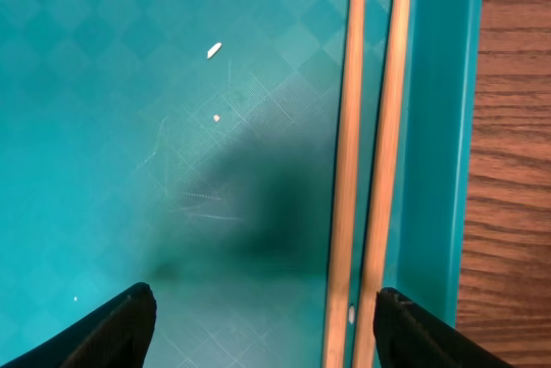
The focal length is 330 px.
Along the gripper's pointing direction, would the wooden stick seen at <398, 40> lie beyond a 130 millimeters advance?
No.
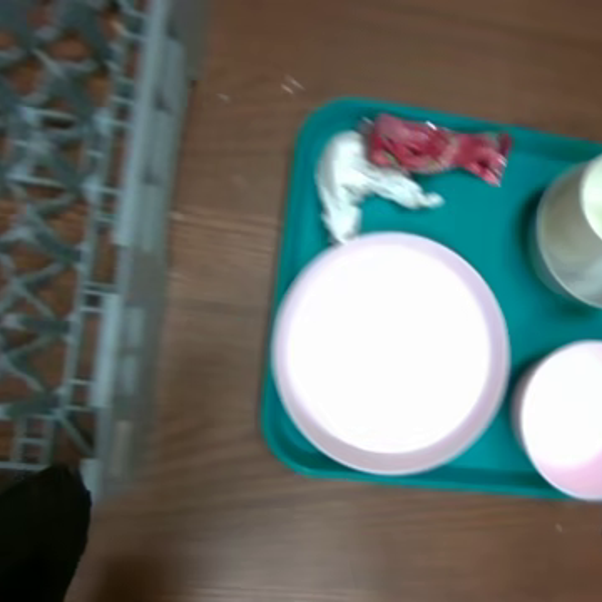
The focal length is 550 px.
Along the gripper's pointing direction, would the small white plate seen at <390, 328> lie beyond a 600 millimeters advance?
No.
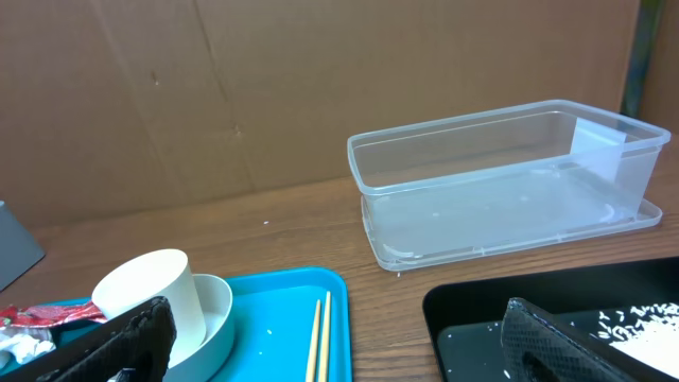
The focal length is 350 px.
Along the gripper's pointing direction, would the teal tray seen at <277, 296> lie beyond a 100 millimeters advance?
Yes.
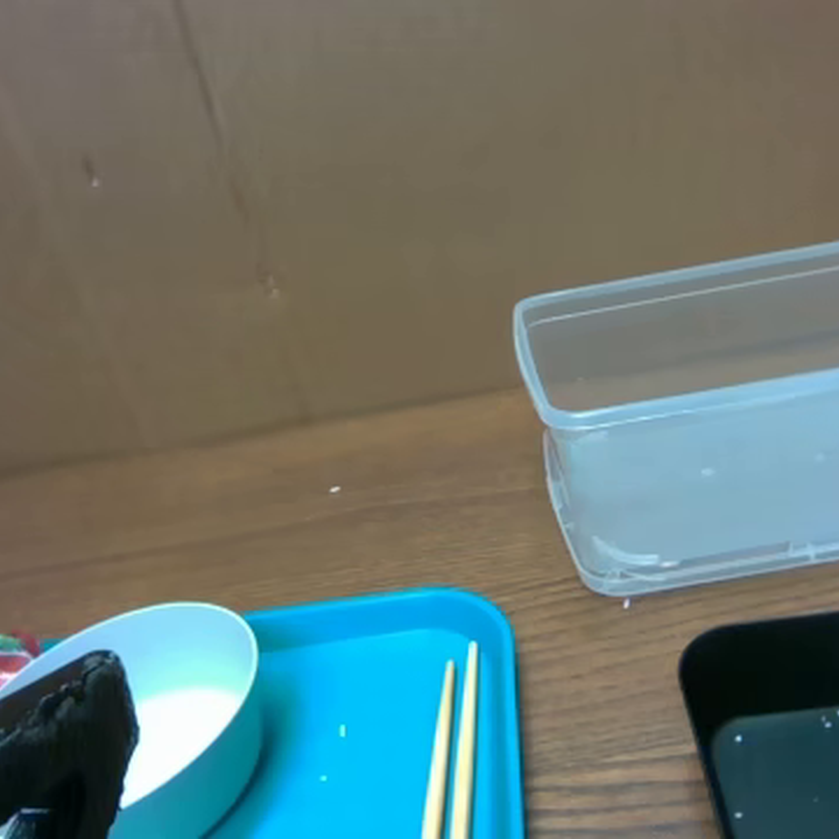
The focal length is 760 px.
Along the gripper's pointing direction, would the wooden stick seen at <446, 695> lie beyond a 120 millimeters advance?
Yes.
